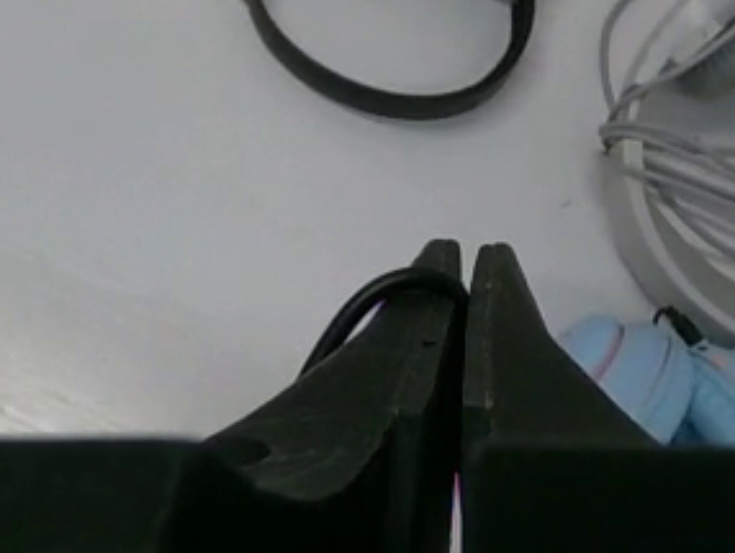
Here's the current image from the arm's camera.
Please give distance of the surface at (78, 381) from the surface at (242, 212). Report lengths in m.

0.100 m

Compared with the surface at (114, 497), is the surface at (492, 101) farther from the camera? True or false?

True

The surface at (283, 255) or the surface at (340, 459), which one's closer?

The surface at (340, 459)

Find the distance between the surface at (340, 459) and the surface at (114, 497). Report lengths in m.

0.041 m

